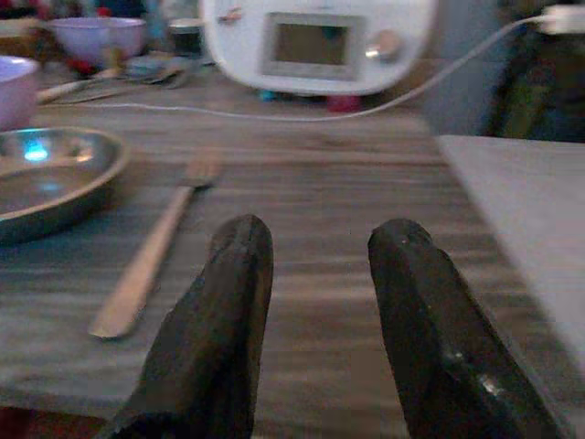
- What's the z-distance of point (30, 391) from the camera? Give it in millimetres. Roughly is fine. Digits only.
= 133
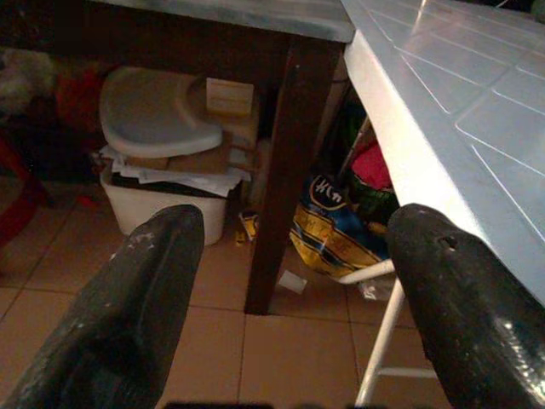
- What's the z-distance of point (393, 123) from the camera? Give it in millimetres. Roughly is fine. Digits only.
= 253
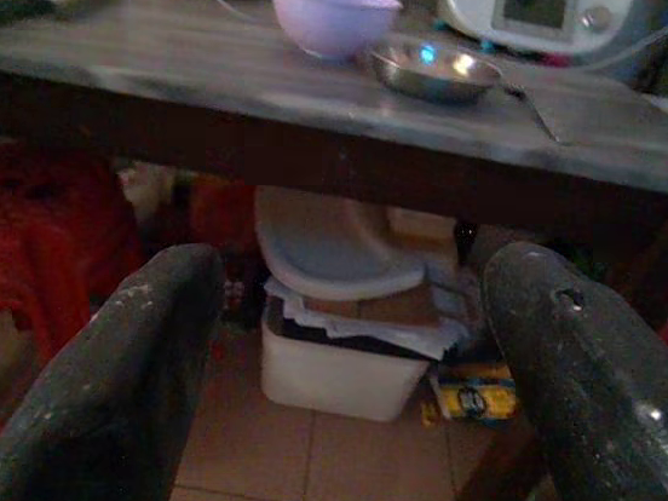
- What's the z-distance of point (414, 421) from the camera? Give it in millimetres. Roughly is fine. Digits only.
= 1019
